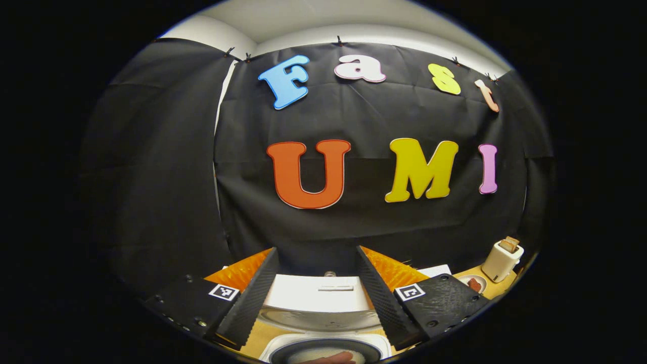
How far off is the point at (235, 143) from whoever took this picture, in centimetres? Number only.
63.9

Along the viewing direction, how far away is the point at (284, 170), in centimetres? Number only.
64.0

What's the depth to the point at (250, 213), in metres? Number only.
0.644

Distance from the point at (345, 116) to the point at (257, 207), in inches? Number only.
22.2

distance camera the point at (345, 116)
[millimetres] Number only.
597

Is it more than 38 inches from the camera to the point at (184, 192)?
no

